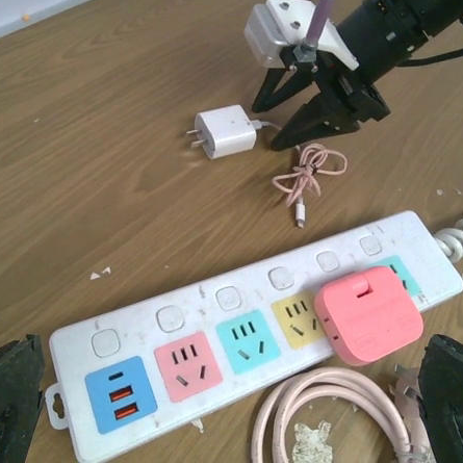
Would pushing the white plug block located at 224,130 toward the white socket strip send it rightward in this image?
A) no
B) yes
Answer: A
Going straight to the white plug block located at 224,130 from the white socket strip, does the wrist move toward the image's left or right side?
A) left
B) right
Answer: B
If the white plug block located at 224,130 were moved to exactly where the white socket strip is, would it look smaller in the photo?
A) no
B) yes
Answer: A
Sorting by position in the frame with the highest in the image listed first, which of the white socket strip or the white plug block located at 224,130 comes first?
A) the white plug block
B) the white socket strip
Answer: A
Sliding a ruler held flat across the picture from its top edge downward, which of the white plug block located at 224,130 or the white socket strip does the ruler reach first?
A) the white socket strip
B) the white plug block
Answer: B
